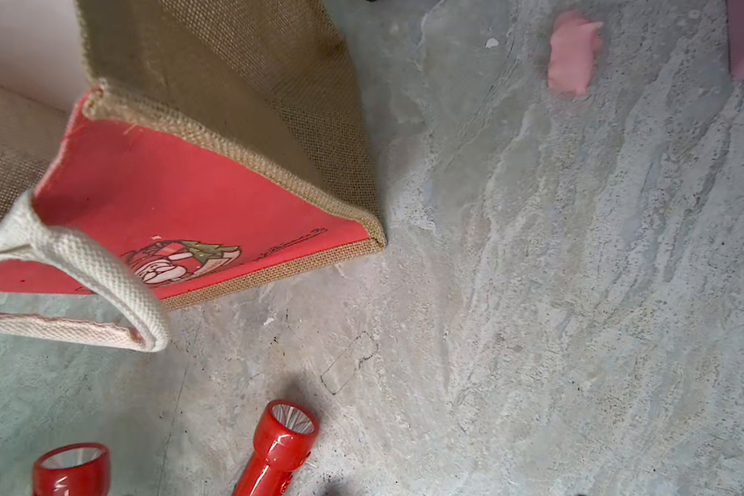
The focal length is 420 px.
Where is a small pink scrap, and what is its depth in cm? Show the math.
Position in the image: (576, 41)
Edges: (551, 47), (594, 59)
Size in pixels = sqrt((594 - 551)**2 + (59 - 47)**2) = 45 px
Actual size ~ 2.8 cm
Depth = focal length * actual size / size in pixels = 420 * 2.8 / 45 = 26.1 cm
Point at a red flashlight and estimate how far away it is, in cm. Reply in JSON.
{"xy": [289, 428], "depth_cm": 30.6}
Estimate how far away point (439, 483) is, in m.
0.30
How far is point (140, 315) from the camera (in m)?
0.20
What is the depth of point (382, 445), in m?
0.32
